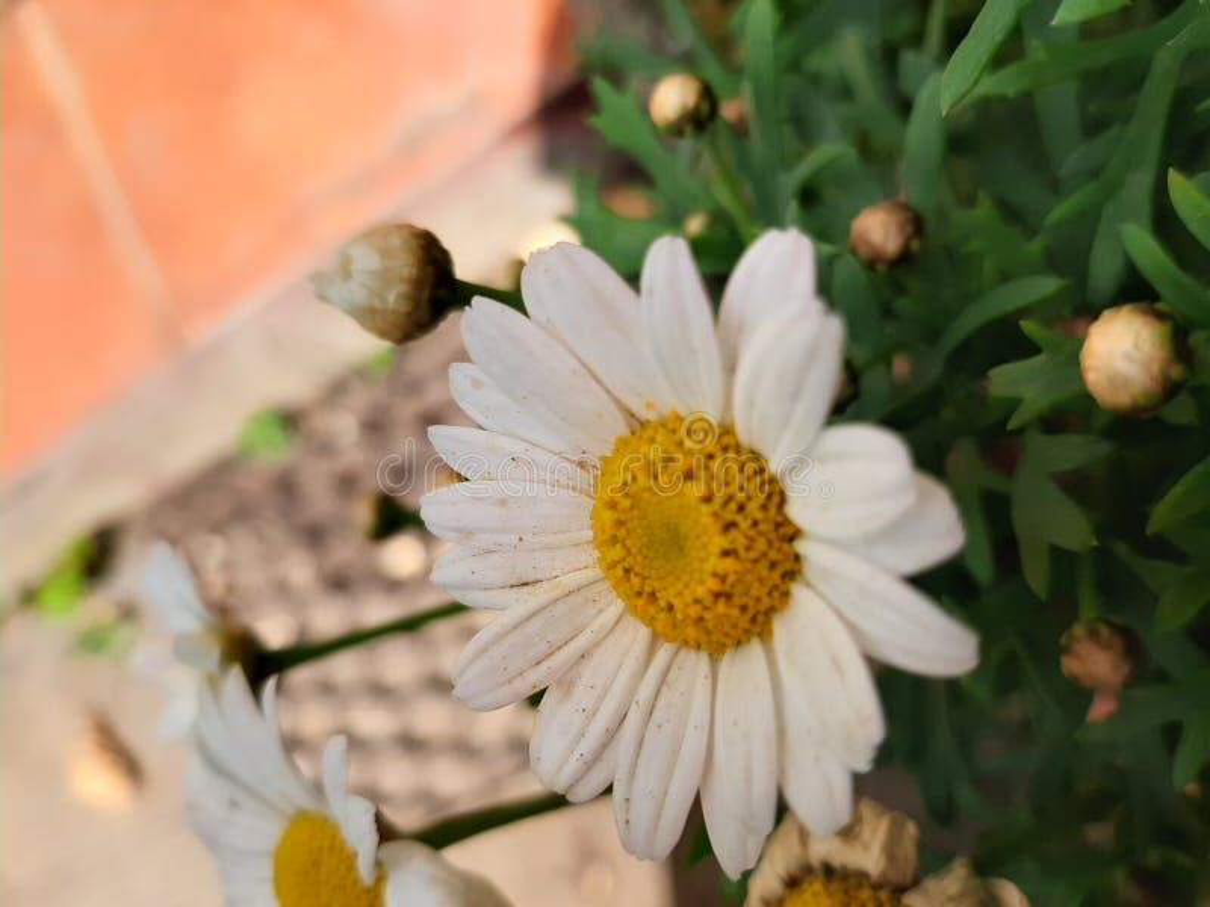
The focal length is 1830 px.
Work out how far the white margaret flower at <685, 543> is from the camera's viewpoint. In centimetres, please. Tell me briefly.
The distance between the lens and the white margaret flower at <685, 543> is 13.3 centimetres.
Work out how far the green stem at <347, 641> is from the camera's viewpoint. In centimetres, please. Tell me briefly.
The distance between the lens and the green stem at <347, 641> is 15.8 centimetres.
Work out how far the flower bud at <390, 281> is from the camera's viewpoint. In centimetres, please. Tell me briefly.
The distance between the lens and the flower bud at <390, 281> is 14.2 centimetres.
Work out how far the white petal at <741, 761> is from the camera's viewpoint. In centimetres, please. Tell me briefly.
The distance between the lens and the white petal at <741, 761> is 12.8 centimetres.
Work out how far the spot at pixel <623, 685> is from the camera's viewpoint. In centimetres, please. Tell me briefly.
The distance between the lens and the spot at pixel <623, 685> is 13.4 centimetres.
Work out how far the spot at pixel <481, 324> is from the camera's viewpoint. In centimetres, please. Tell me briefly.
The distance between the lens and the spot at pixel <481, 324> is 12.9 centimetres.
